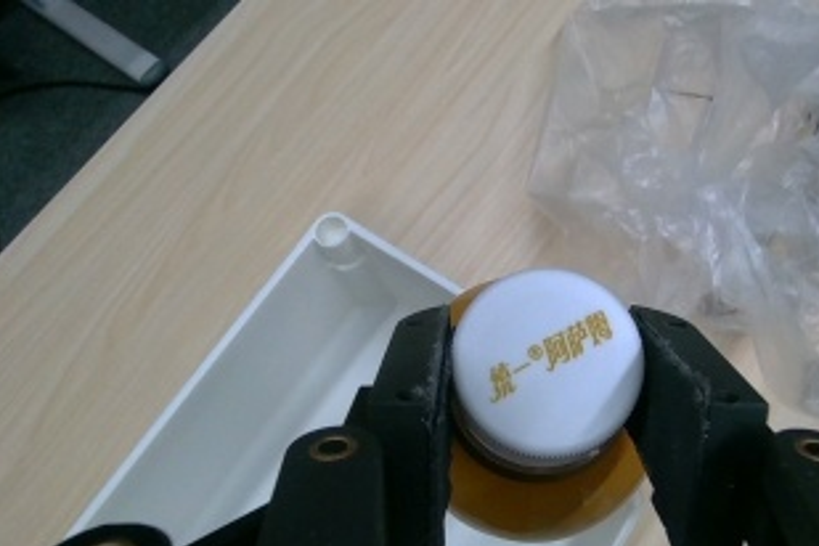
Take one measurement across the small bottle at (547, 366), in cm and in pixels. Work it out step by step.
Physical size ~ 4.7 cm
Opposite edges: (547, 271), (547, 539)
Size in the image = 539 - 271 = 268 px
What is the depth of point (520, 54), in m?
0.406
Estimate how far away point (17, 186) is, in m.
1.245
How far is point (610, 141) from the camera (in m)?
0.309
